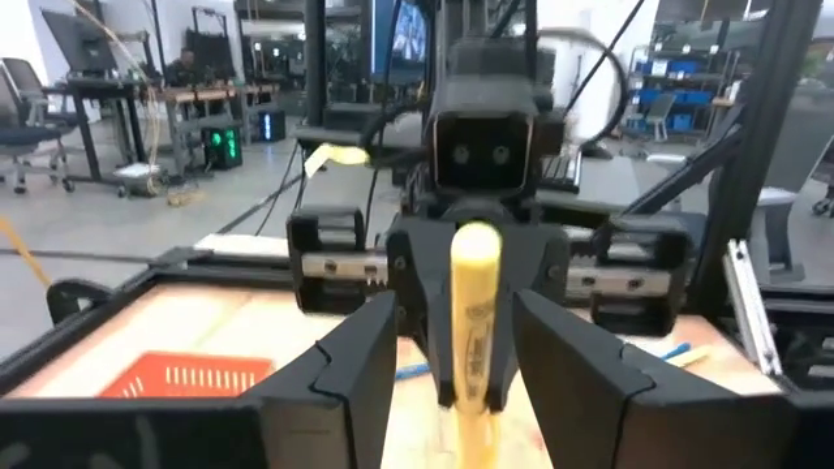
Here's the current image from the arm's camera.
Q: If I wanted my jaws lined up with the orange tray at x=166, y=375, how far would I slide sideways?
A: Should be 218 millimetres to the left.
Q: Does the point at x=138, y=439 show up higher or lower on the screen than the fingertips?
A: In the picture, the point at x=138, y=439 appears lower than the fingertips.
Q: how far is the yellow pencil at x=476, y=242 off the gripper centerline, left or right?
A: It's 2 millimetres to the right.
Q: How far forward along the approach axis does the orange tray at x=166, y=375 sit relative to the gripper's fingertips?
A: I'd say 185 millimetres.
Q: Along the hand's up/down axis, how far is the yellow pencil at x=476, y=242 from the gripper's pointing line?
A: Jog 24 millimetres up.
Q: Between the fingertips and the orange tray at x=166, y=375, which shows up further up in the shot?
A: In the shot, the fingertips appear further up.
